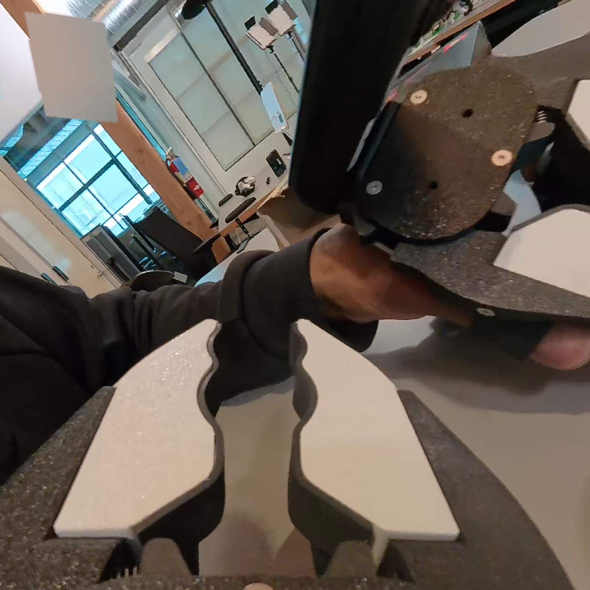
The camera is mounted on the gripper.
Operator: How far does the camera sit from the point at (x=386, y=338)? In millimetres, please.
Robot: 262
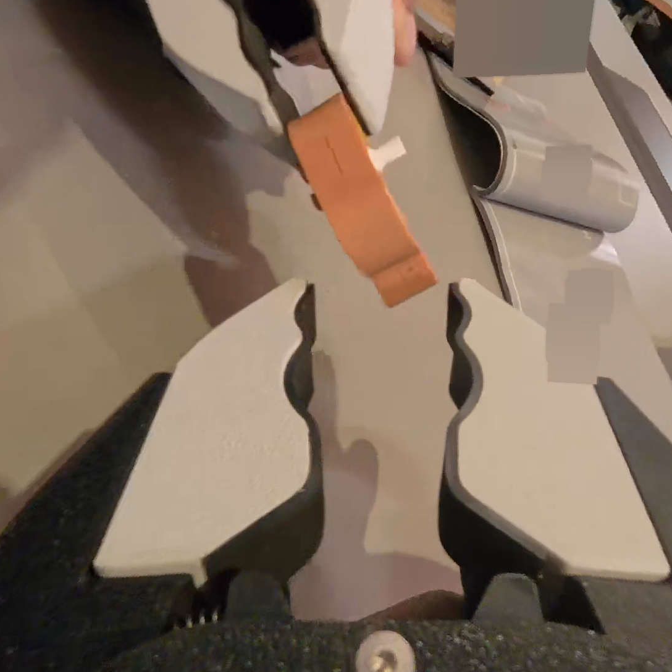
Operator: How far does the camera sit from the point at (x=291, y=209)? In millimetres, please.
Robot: 237
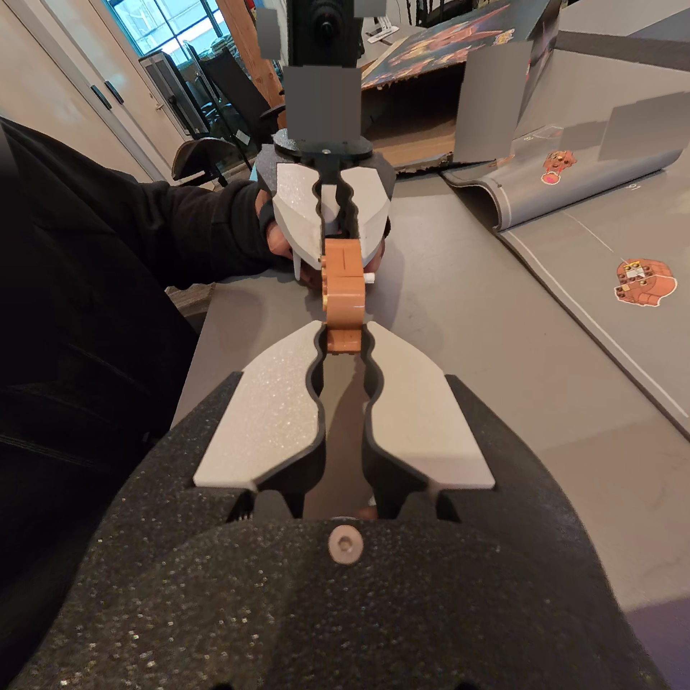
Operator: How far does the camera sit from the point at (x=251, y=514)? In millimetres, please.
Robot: 63
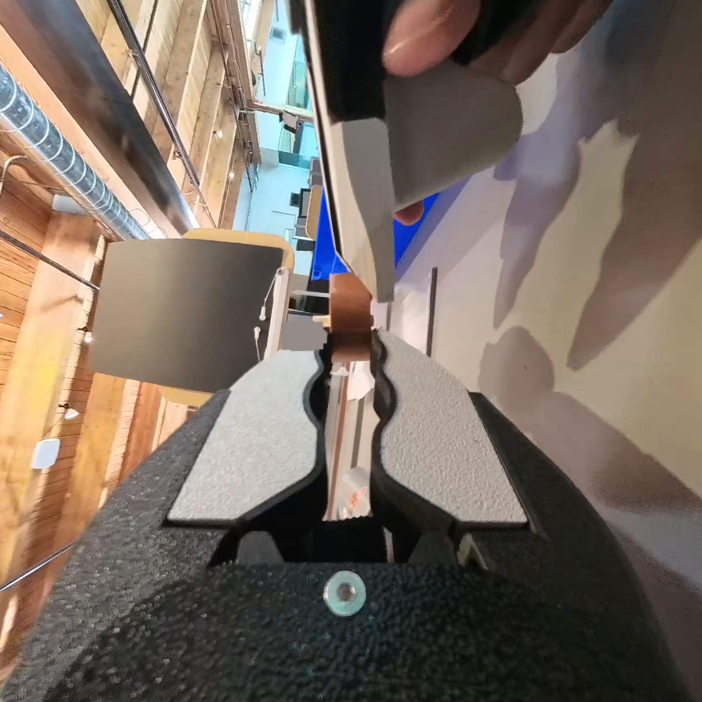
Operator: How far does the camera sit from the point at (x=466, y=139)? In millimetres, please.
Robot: 105
